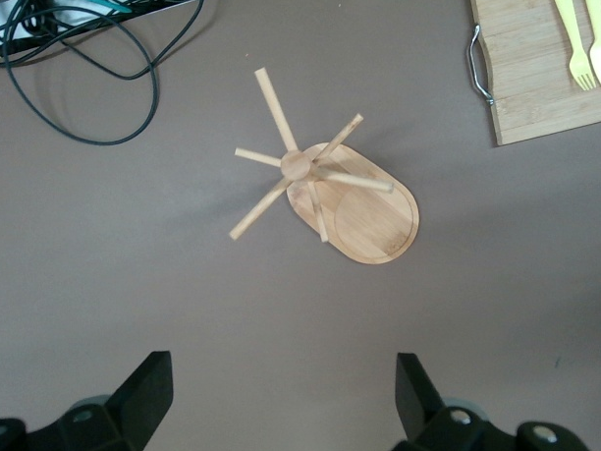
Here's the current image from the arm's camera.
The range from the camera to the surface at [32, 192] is 0.629 m.
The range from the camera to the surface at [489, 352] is 0.601 m.
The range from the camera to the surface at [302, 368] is 0.627 m.
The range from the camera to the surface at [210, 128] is 0.597 m.
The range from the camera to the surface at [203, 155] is 0.602 m.
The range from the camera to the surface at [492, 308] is 0.593 m.
